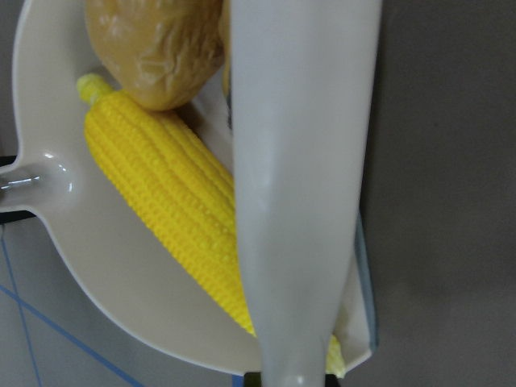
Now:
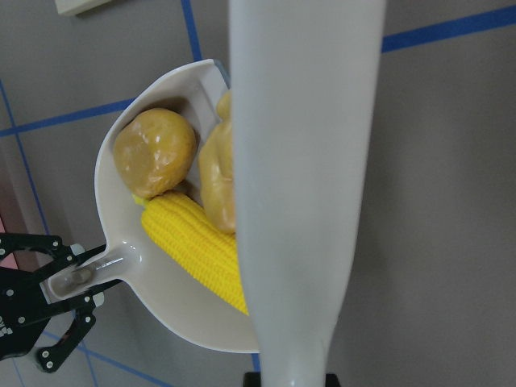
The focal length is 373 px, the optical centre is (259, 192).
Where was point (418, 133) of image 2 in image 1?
out of view
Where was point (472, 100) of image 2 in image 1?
out of view
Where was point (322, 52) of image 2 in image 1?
out of view
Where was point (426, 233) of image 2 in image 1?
out of view
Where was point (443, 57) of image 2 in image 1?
out of view
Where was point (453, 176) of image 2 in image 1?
out of view
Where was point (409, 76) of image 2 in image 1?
out of view
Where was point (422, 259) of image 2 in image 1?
out of view
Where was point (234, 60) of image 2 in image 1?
out of view
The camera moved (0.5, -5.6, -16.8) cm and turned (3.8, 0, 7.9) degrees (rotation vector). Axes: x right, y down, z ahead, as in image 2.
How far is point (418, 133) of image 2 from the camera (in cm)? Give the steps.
Same point in image 1: out of view, so can't triangulate
Estimated depth ≈ 25.5 cm
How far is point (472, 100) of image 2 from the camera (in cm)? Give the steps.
Same point in image 1: out of view, so can't triangulate
Estimated depth ≈ 23.1 cm
